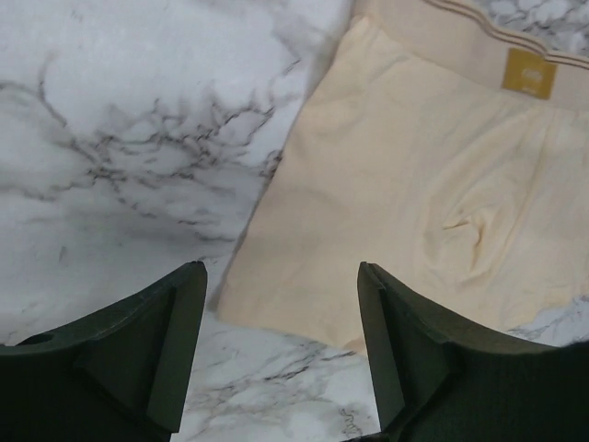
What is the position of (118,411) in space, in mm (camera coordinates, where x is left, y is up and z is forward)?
(39, -40, 78)

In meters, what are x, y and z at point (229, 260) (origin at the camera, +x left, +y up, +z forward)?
(0.036, -0.018, 0.191)

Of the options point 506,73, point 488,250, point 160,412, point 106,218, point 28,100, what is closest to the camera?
point 160,412

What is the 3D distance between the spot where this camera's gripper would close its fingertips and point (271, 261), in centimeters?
5.3

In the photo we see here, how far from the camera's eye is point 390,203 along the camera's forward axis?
0.746 ft

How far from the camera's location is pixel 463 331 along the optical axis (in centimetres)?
7.6

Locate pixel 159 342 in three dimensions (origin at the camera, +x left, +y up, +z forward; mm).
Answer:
(38, -32, 100)

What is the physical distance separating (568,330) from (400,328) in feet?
1.336

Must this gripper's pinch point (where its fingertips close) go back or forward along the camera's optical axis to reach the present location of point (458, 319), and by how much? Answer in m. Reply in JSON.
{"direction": "back", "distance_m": 0.063}

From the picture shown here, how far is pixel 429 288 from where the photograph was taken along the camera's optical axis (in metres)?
0.266

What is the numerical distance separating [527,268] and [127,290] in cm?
32.1

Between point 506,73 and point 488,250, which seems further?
point 488,250

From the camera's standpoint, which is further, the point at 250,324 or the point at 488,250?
the point at 488,250

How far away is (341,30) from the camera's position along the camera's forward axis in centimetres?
18.2

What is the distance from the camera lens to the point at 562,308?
1.203 feet

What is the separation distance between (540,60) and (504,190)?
0.090 metres

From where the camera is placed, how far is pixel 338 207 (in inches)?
8.31

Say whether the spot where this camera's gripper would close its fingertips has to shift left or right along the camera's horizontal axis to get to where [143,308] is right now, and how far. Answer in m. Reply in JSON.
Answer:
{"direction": "left", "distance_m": 0.033}

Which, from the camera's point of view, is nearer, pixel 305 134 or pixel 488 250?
pixel 305 134

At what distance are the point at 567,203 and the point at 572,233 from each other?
0.038 meters

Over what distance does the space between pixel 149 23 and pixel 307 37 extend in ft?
0.238

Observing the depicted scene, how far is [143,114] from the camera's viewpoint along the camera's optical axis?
15.4 centimetres

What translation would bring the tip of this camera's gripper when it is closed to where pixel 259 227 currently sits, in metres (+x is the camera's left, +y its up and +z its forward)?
(0.013, 0.018, 0.044)

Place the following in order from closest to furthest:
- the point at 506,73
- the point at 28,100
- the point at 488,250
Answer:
the point at 28,100 < the point at 506,73 < the point at 488,250

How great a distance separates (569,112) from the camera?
272 millimetres

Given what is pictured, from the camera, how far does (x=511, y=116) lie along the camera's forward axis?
25.3 centimetres

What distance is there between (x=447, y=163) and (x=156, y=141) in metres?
0.181
